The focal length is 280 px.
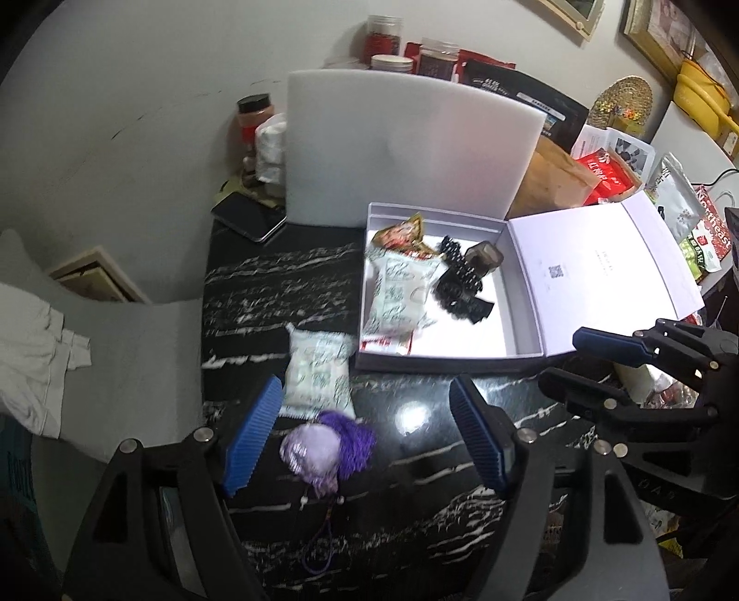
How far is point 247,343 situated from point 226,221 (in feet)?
0.90

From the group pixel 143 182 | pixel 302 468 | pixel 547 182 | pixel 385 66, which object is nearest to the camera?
pixel 302 468

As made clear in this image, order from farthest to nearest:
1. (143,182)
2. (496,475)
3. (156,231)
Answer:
1. (156,231)
2. (143,182)
3. (496,475)

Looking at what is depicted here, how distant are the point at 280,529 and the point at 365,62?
0.74 m

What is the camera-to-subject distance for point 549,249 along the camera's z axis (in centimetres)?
39.0

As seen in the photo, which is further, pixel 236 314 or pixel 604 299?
pixel 236 314

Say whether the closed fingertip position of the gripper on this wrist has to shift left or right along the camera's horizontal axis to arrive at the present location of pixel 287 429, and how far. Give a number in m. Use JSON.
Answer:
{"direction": "left", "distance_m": 0.101}

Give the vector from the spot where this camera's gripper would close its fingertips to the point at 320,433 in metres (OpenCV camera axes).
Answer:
(-0.052, 0.122, 0.178)

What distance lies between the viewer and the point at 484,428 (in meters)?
0.08

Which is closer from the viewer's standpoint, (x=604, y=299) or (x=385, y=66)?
(x=604, y=299)

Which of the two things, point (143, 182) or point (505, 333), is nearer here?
point (505, 333)

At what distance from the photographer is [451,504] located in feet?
0.96

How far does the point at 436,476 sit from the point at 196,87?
793 millimetres

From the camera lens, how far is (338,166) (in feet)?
1.41

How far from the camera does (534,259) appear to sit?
39.8 centimetres

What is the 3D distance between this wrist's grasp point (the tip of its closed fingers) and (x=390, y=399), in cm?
26.0

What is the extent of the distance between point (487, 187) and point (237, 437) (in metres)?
0.47

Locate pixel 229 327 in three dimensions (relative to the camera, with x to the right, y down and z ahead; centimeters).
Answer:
(-21.0, 4.2, 40.9)

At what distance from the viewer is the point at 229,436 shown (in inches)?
2.86

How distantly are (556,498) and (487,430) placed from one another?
0.43 metres

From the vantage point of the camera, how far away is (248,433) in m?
0.08

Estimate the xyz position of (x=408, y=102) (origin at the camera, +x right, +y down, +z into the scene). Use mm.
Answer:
(62, -279, 331)

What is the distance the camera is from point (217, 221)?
528mm

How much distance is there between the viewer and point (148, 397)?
625mm

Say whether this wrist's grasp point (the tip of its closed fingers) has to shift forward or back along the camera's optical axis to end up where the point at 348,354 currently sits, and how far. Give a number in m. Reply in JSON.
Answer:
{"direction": "forward", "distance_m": 0.236}

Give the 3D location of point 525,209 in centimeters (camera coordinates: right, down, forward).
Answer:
(30.6, -17.1, 46.0)

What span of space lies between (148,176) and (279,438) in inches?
28.12
